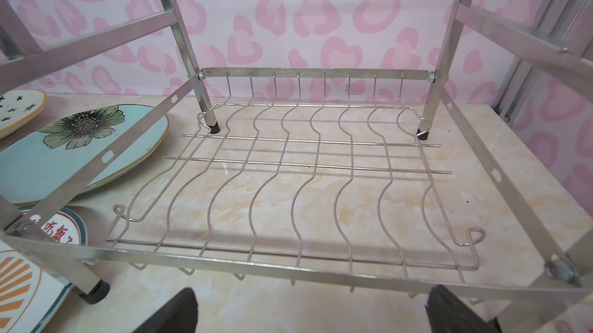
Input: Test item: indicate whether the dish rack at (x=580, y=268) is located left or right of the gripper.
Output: right
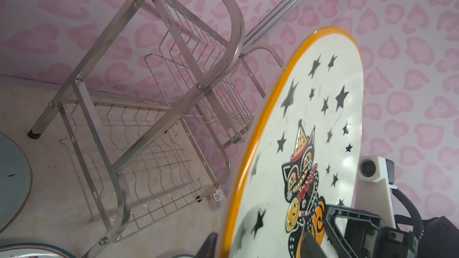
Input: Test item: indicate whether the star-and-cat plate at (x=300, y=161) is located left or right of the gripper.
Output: right
